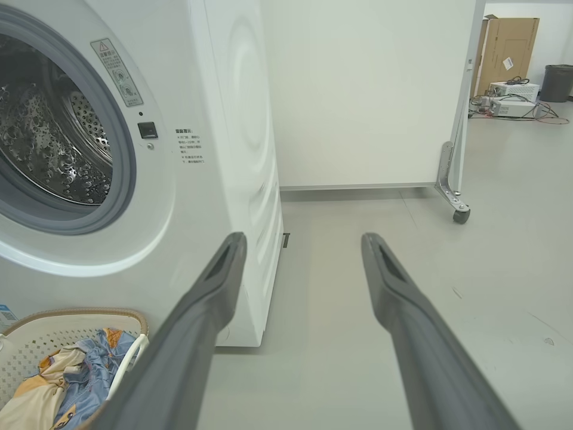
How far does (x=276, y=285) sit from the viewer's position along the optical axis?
2.554 ft

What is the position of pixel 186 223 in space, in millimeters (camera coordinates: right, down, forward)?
(-148, 11, 436)

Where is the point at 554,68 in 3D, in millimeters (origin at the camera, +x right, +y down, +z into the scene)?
(2168, -1186, 2343)

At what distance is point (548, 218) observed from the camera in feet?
3.10

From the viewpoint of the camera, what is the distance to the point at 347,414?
1.581 feet

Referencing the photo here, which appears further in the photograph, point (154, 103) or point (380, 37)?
point (380, 37)

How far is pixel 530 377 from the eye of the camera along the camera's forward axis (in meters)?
0.50

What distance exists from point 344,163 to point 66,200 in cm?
81.2

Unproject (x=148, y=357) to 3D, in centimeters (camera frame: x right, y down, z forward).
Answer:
(-3.1, 3.2, 6.4)

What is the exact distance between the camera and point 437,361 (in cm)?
6.2

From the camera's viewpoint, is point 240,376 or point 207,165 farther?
point 240,376

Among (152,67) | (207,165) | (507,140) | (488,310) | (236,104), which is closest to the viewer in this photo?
(152,67)

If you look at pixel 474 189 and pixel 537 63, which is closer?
pixel 474 189

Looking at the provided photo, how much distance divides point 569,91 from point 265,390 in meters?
3.25

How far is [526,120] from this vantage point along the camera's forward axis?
1.98m

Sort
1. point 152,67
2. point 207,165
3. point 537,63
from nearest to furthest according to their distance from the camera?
point 152,67 < point 207,165 < point 537,63

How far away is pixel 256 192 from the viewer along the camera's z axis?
0.60m

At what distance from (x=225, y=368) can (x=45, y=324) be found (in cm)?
35.1

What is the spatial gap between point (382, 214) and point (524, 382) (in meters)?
0.65

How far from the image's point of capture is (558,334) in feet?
1.87

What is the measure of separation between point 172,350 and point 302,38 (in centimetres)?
98.0

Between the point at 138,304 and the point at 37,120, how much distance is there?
45.2 cm

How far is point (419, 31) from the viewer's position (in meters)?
0.85
